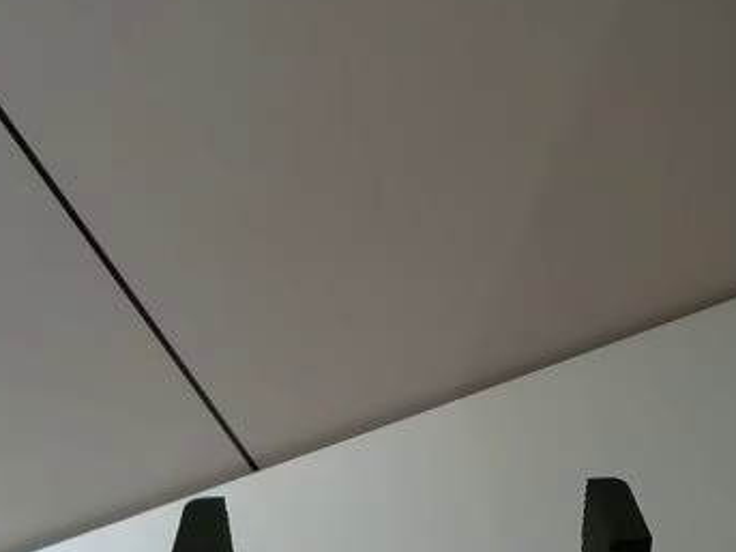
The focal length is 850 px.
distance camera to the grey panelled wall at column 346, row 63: 0.440 metres
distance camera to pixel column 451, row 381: 0.568 metres
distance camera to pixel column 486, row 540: 0.477 metres
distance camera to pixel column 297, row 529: 0.537 metres
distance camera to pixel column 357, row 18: 0.427 metres
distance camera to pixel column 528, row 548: 0.462 metres
